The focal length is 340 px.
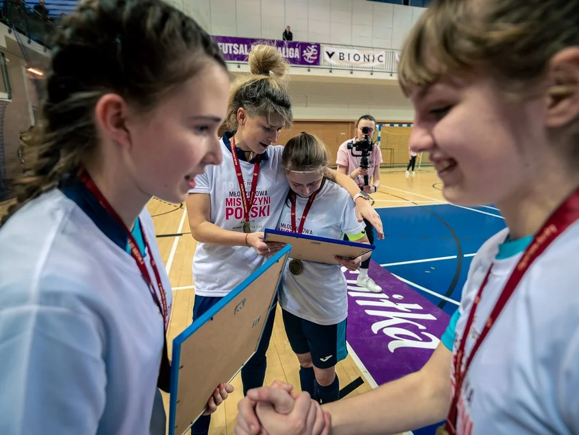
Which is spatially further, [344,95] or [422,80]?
[344,95]

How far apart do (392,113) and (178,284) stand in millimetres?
15171

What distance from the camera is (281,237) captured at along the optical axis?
157cm

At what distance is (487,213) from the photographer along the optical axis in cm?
701

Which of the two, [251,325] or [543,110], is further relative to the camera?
[251,325]

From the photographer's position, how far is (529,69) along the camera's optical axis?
517mm

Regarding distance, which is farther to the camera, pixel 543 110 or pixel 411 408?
pixel 411 408

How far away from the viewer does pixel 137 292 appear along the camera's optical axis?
724mm

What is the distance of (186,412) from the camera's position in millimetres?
944

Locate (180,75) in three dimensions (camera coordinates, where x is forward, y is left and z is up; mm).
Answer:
(669, 218, 283)

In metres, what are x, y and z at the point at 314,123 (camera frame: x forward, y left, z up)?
(15.50, -1.16, 4.33)

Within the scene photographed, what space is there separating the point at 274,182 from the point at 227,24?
14.3 m

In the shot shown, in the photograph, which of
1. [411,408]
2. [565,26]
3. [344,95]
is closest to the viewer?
[565,26]

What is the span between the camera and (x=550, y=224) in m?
0.56

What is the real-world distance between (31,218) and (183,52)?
1.39 feet

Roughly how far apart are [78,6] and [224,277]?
1330mm

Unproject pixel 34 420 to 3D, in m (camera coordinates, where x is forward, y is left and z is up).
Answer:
(0.53, 0.40, -0.32)

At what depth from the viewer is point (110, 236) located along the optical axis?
2.31 feet

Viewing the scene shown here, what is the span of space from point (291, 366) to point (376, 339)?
754 millimetres

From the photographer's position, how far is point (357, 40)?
50.2 feet

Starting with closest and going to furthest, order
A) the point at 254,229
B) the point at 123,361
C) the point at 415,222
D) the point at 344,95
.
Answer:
1. the point at 123,361
2. the point at 254,229
3. the point at 415,222
4. the point at 344,95

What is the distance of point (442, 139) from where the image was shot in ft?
1.92

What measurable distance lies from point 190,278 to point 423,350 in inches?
111
